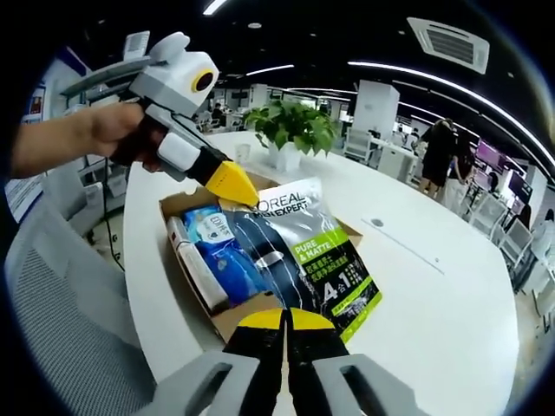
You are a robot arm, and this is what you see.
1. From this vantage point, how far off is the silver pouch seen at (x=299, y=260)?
About 14.5 centimeters
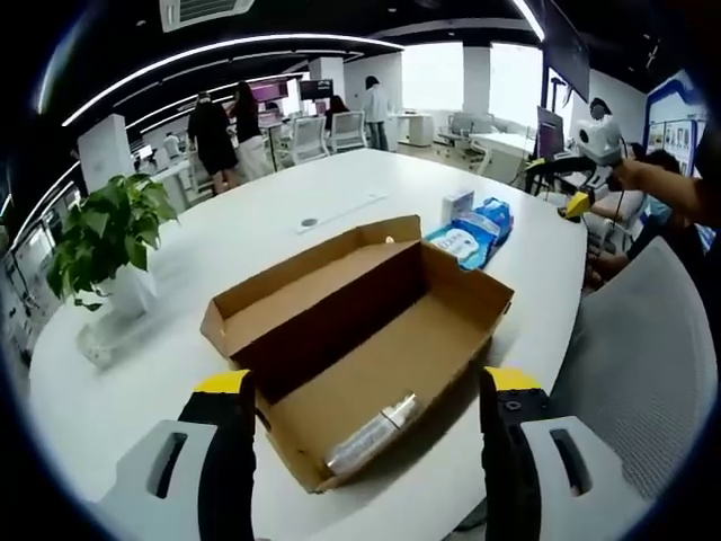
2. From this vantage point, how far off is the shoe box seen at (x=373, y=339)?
About 31.1 centimeters
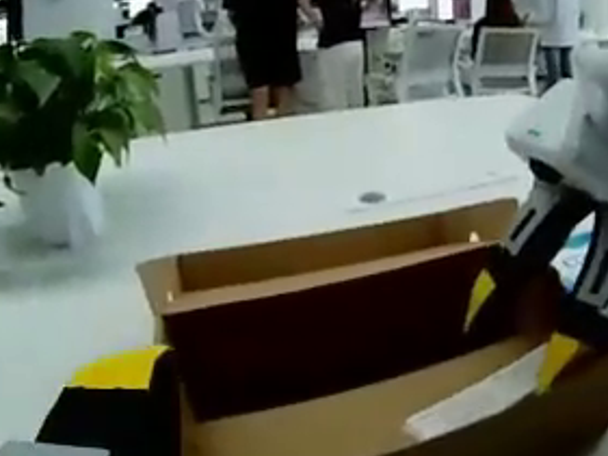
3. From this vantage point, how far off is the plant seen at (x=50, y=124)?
About 51.7 centimeters
